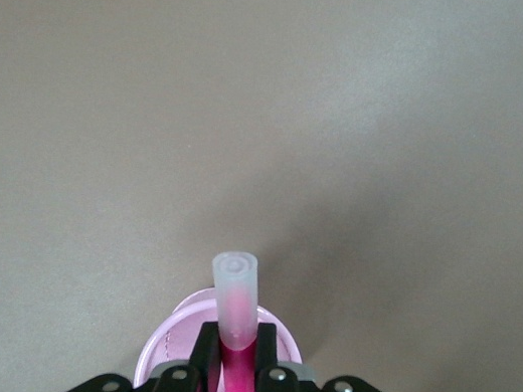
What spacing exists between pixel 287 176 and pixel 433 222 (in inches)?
5.22

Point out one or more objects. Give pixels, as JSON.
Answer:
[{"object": "pink cup", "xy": [167, 346]}]

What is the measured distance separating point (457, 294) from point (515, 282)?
5.7 cm

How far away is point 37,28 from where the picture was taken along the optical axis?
0.316 meters

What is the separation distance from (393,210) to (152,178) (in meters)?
0.201

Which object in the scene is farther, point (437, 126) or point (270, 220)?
point (437, 126)

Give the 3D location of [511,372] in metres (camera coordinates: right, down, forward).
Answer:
(0.213, 0.151, 0.322)

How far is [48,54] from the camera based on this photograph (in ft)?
1.028

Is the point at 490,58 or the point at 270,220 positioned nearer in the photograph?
the point at 270,220

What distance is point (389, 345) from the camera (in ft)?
1.026

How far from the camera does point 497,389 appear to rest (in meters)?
0.318

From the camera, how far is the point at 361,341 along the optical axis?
0.310 meters

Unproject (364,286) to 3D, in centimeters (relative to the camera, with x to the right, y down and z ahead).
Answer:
(8.5, 7.4, 31.7)

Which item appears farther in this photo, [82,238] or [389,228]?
[389,228]

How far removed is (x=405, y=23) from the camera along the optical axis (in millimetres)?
359

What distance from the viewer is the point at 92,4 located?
12.76 inches

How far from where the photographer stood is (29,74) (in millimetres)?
309

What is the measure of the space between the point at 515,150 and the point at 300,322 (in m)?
0.251
